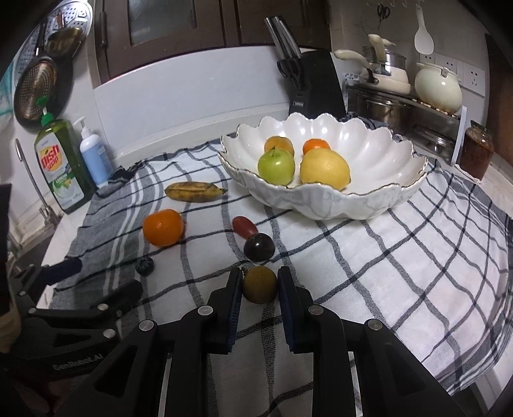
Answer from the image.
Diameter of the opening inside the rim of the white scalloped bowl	27 cm
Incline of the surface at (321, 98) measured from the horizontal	90°
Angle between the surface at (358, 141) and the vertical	38°
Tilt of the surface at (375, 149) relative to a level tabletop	52°
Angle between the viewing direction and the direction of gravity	52°
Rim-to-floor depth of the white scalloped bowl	7 cm
